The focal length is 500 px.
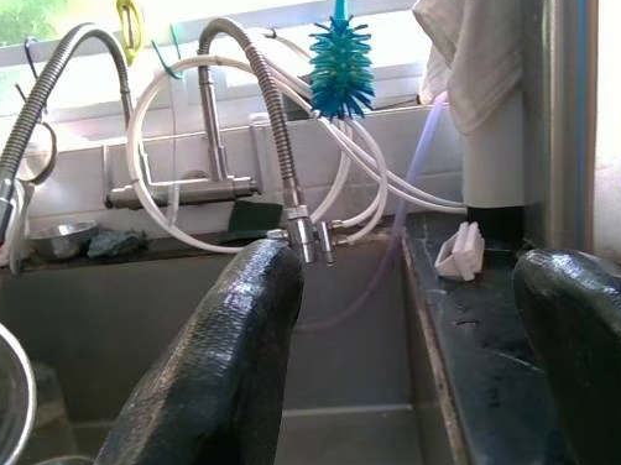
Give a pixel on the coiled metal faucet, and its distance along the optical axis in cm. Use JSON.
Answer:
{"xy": [265, 90], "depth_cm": 42.7}

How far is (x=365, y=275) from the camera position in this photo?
536mm

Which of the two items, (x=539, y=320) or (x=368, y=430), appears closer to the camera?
(x=539, y=320)

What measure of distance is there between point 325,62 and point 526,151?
0.18 metres

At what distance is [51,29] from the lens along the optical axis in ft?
2.10

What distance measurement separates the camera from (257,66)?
436mm

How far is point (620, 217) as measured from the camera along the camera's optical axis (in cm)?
30.5

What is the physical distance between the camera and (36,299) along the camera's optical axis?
0.60 metres

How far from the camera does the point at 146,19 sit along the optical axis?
0.57 meters

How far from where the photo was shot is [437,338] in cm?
28.3

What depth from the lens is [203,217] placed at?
0.59m

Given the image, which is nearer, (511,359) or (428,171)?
(511,359)

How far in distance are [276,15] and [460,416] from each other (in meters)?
0.50

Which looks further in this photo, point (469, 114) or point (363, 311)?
point (363, 311)

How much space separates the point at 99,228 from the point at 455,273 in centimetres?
45.0

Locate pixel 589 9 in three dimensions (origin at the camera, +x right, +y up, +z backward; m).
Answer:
(0.167, 0.134, -0.288)

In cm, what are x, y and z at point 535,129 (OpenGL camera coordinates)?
(16.1, 7.4, -34.8)

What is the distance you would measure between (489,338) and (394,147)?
316 millimetres
